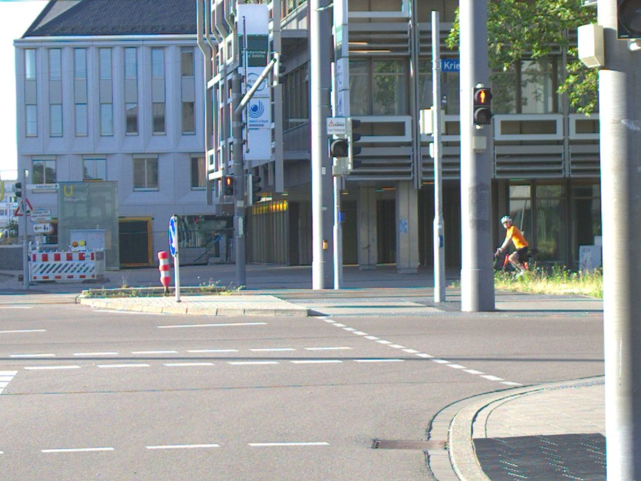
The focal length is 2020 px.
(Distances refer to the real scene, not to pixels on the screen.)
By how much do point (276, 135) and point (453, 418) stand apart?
51818mm

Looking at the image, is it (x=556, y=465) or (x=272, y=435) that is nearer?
(x=556, y=465)

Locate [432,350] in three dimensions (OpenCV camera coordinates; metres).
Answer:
(1.26, 1.23, 22.95)

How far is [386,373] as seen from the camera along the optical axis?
1981cm

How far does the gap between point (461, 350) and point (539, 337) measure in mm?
2286

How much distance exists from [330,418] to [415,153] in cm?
5188

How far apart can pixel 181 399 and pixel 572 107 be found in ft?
171

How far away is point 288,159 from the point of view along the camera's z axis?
69.5 m

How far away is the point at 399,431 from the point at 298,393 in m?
3.28

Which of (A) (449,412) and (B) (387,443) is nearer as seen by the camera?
(B) (387,443)

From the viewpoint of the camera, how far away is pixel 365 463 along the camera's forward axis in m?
12.7

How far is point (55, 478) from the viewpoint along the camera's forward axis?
11880 mm

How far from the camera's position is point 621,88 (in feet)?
242

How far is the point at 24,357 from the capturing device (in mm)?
21964

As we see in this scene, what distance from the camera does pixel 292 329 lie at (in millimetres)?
26346

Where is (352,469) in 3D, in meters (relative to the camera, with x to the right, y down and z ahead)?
(0.19, 1.39, 12.36)

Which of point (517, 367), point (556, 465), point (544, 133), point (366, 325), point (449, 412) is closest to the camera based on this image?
point (556, 465)

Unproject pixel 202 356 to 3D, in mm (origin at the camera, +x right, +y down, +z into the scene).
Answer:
(-1286, 1252, 22061)

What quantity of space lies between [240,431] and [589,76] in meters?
60.6

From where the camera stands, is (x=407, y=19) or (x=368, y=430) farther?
(x=407, y=19)

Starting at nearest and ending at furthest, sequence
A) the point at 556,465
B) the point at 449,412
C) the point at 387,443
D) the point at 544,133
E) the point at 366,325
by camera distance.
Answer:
the point at 556,465 < the point at 387,443 < the point at 449,412 < the point at 366,325 < the point at 544,133

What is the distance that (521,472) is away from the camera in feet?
40.0

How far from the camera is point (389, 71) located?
6697cm
